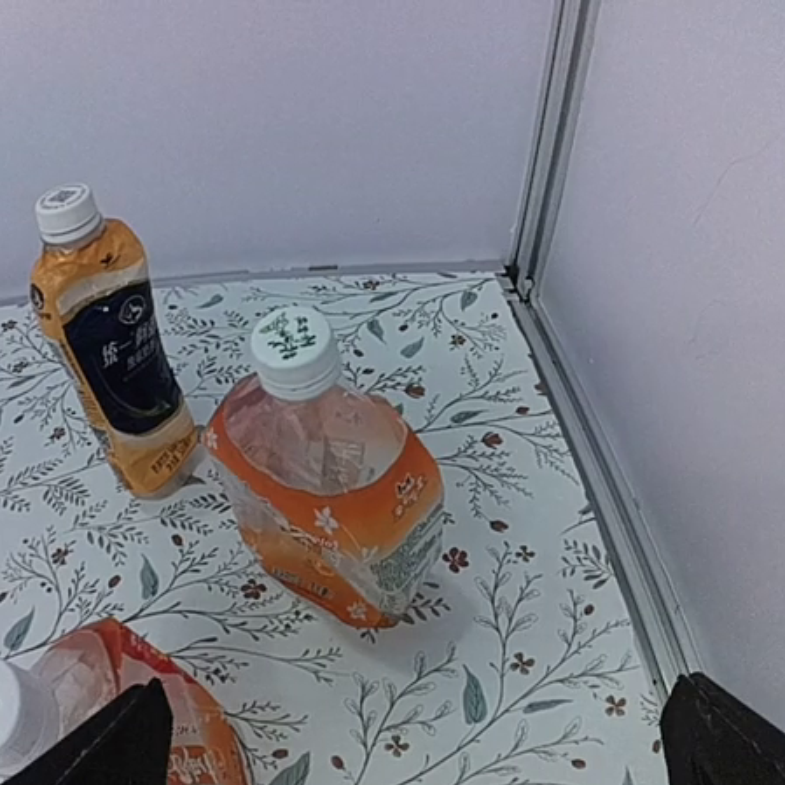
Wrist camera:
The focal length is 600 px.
Q: Which piece, right or left, would the white cap at x=294, y=354 land in if the picture were sliced top to bottom at a point between the white cap at x=294, y=354 and the bottle at x=93, y=296?
A: right B: left
A: A: right
Q: For a person standing opposite the camera and facing it, which side of the bottle at x=93, y=296 is the white cap at x=294, y=354 on from their point of view, right or left?
A: left B: right
A: A: left
